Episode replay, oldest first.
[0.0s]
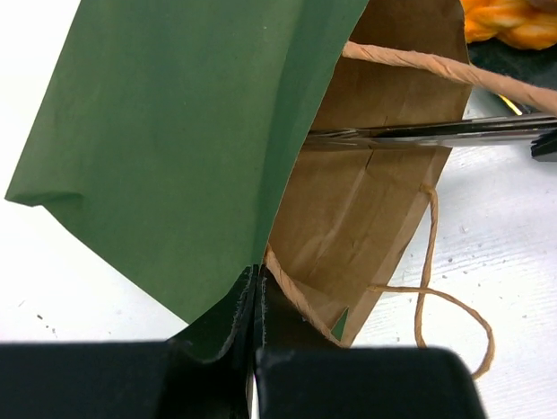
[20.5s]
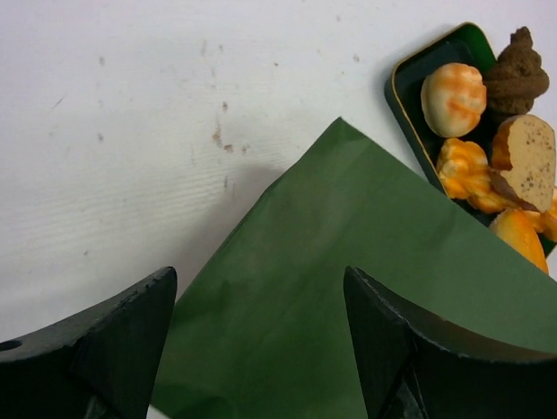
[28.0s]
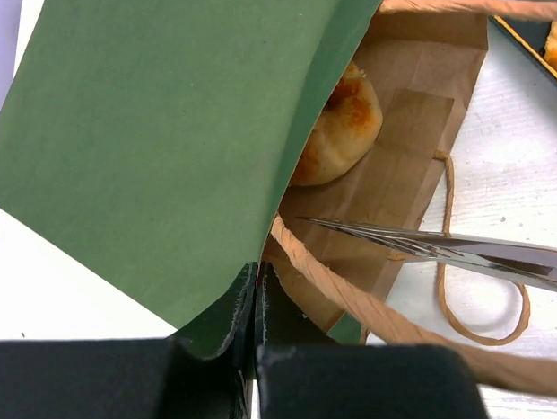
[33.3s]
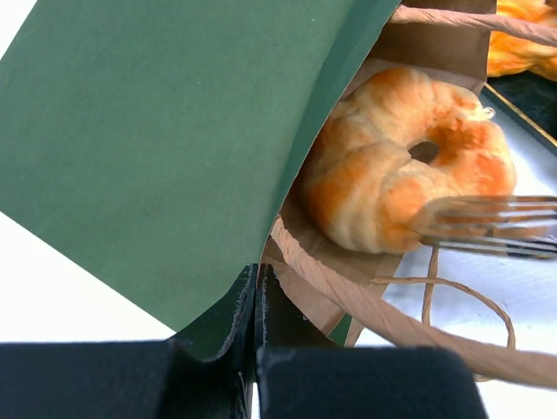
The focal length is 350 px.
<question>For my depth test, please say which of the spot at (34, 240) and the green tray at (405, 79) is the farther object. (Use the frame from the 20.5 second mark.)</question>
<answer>green tray at (405, 79)</answer>
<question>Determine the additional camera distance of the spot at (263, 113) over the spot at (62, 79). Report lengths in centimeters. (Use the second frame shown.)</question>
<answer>6.3</answer>
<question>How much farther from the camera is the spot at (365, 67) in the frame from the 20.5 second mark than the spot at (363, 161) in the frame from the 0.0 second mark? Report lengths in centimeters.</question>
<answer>13.3</answer>
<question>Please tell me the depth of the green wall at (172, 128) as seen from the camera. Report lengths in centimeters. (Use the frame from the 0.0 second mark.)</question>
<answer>19.9</answer>
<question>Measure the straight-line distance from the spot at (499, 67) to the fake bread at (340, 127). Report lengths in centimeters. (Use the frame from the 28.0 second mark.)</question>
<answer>11.0</answer>
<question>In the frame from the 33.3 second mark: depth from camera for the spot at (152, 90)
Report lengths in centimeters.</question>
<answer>19.3</answer>
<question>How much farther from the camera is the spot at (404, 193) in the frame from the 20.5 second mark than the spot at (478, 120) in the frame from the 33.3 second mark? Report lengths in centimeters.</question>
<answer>4.8</answer>
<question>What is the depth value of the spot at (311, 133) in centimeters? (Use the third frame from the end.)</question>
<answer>34.8</answer>
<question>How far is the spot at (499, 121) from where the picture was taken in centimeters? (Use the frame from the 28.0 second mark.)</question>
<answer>21.5</answer>
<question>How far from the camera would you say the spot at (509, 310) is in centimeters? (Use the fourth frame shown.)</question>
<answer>23.0</answer>
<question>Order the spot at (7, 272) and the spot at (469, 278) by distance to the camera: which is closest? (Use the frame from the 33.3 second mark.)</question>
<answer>spot at (469, 278)</answer>
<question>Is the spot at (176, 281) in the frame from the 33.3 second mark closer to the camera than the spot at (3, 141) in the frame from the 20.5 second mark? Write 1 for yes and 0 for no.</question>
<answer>1</answer>
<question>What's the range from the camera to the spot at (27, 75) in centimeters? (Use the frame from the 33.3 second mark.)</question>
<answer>22.3</answer>
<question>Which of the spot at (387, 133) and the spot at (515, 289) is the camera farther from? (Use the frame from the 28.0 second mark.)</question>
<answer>spot at (387, 133)</answer>
